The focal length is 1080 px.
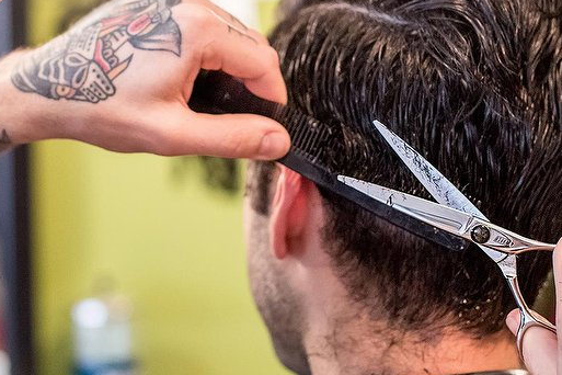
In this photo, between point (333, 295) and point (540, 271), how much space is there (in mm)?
236

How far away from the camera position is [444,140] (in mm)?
1180

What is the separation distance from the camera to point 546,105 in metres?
1.20

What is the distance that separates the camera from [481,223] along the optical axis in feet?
3.79

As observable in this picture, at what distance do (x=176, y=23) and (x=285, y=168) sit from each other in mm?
218

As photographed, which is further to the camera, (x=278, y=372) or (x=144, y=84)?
(x=278, y=372)

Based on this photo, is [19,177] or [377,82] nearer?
[377,82]

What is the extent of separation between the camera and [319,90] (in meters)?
1.22

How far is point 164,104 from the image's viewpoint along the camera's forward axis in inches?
44.2

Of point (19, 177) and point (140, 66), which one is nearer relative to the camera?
point (140, 66)

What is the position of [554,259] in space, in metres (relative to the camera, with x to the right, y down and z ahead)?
(0.25, 0.07, 1.04)

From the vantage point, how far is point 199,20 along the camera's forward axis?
1122mm

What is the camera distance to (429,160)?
1.19 m

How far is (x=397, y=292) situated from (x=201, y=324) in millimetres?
1313

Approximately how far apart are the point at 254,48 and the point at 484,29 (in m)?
0.25

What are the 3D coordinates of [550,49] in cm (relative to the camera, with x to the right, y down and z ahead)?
(29, -15, 119)

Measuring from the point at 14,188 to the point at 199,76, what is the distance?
45.8 inches

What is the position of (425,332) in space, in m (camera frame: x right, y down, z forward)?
(0.16, 0.16, 1.23)

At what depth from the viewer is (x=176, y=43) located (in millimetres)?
1118

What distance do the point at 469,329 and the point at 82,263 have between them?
4.21ft

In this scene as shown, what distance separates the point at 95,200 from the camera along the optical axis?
2.35 metres
